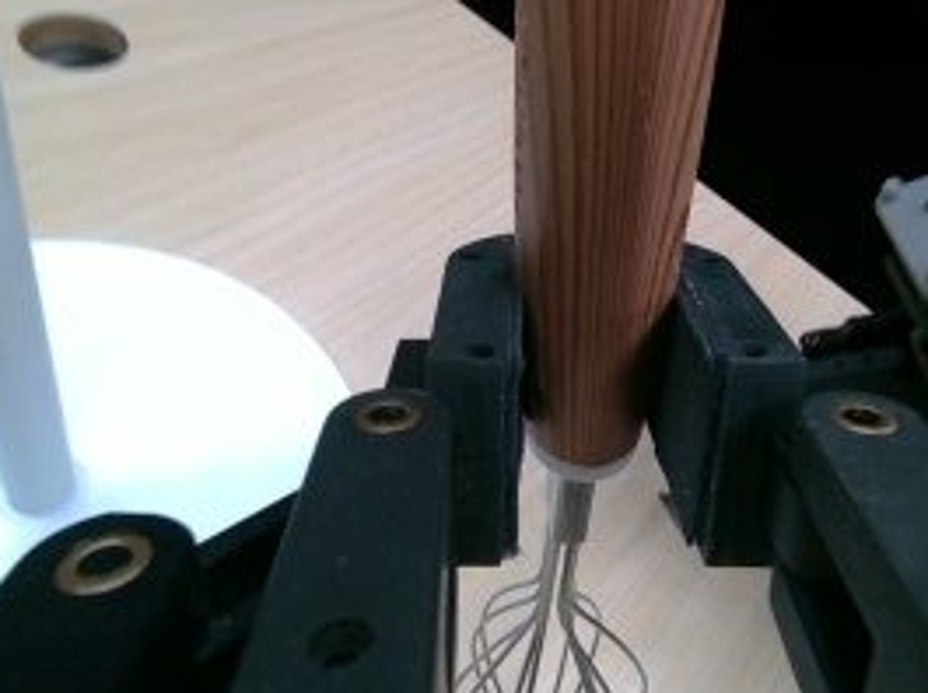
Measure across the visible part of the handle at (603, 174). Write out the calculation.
Actual size ~ 2.0 cm
Endpoints: (515, 170), (693, 180)
Size in pixels = sqrt((693 - 515)**2 + (180 - 170)**2) = 178 px
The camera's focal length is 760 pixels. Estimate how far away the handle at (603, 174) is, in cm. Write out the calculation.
Depth = focal length * actual size / size in pixels = 760 * 2.0 / 178 = 8.5 cm
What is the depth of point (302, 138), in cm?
39.9
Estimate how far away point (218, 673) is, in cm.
6.3
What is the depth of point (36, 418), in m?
0.204
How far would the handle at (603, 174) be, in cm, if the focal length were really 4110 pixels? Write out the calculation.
Depth = focal length * actual size / size in pixels = 4110 * 2.0 / 178 = 46.2 cm
